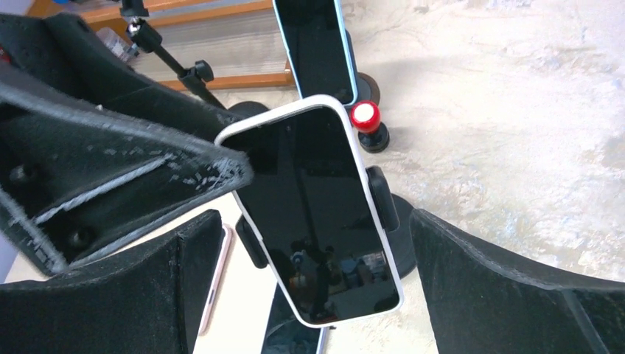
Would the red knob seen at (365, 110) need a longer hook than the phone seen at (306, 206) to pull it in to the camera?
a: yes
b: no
a
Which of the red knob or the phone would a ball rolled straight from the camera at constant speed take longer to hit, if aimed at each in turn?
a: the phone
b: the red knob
b
